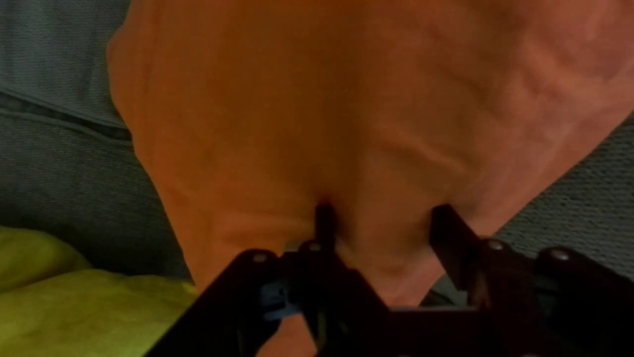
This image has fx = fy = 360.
Is it the surface at 494,93 or the surface at 507,229 that's closer to the camera?
Answer: the surface at 494,93
The surface at 282,257 and the surface at 116,253: which of them is farther from the lens?
Answer: I think the surface at 116,253.
Estimate depth: the surface at 559,288. (in millimetres) No need to be exact.
Answer: Somewhere near 113 millimeters.
Say whether the surface at 72,188 is located less than 200 millimeters from the camera that shot this. (Y/N)
Answer: N
Determine whether the surface at 474,279 is positioned at a distance of less than 67 millimeters from the camera. (Y/N)
Answer: N
what is distance between the surface at 116,253 and the surface at 507,229
(in millimetres) No need to be exact.
Answer: approx 403 millimeters
